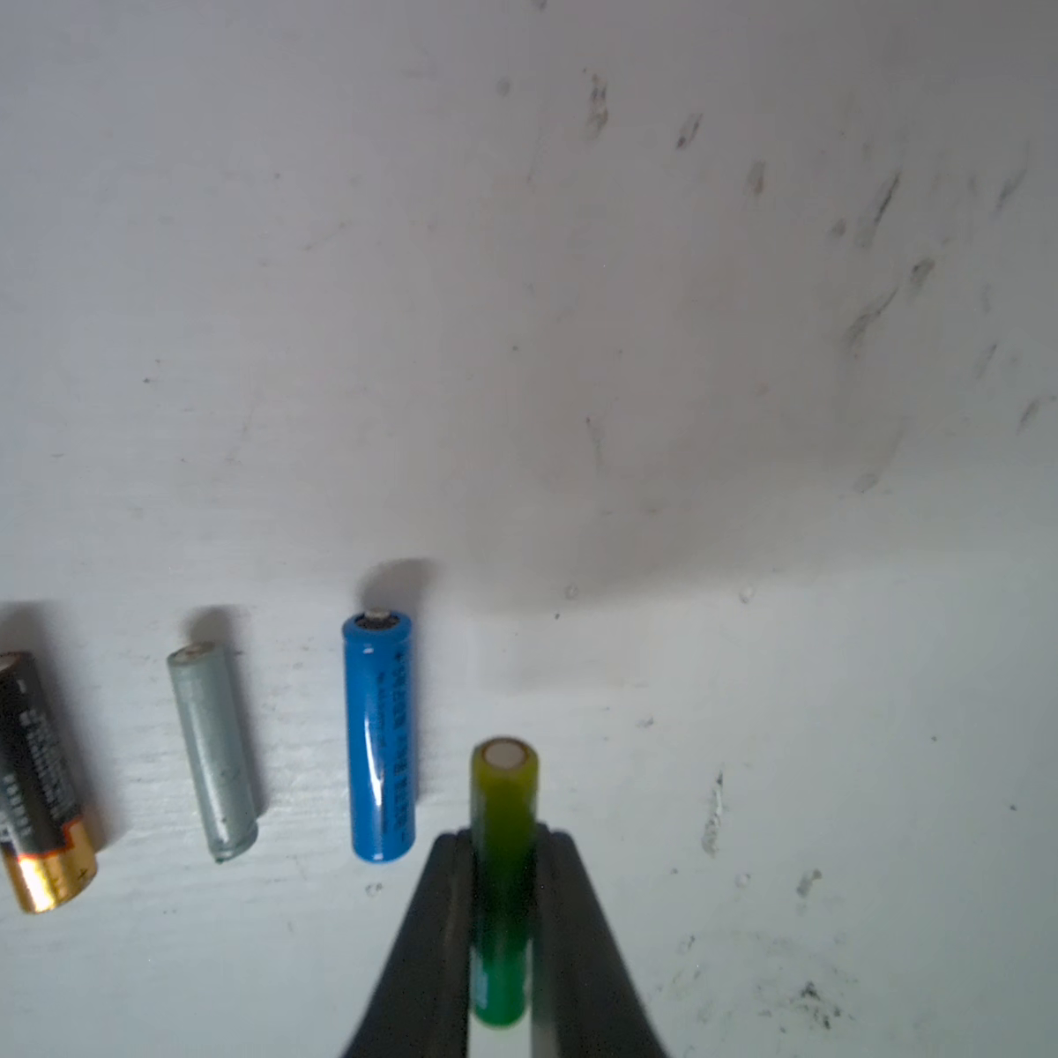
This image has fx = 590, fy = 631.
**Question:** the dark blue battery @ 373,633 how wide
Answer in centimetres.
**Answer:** Around 1.3 centimetres, I'd say.

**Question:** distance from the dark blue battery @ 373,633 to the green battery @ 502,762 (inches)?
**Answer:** 1.7 inches or so.

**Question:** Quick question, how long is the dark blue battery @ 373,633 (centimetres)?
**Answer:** I'd guess 5.0 centimetres.

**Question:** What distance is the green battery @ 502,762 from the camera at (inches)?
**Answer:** I'd say 3.3 inches.

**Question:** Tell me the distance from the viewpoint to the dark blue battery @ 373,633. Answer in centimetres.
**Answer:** About 11.5 centimetres.

